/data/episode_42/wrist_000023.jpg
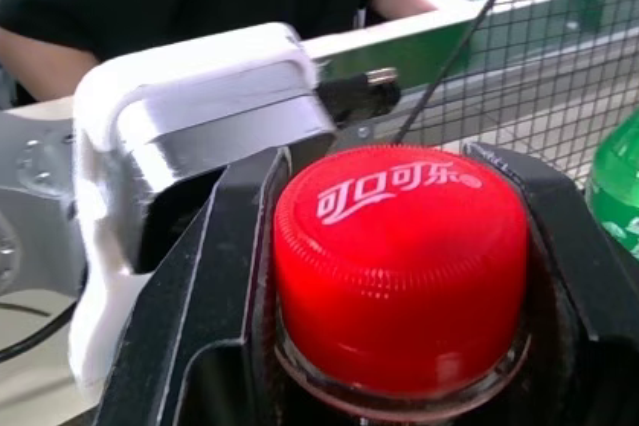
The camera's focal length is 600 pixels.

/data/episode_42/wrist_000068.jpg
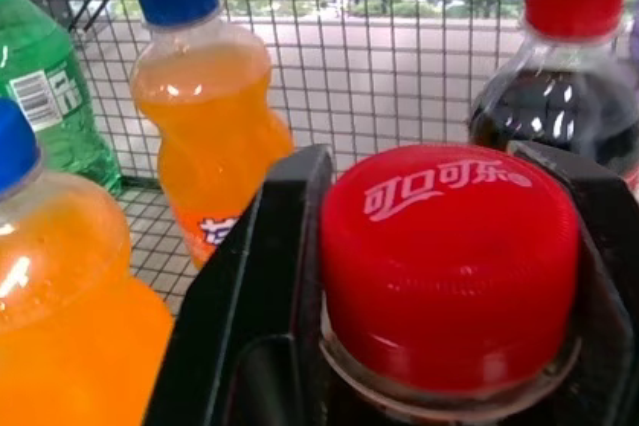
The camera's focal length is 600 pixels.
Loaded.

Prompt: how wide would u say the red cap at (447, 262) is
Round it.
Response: 3 cm

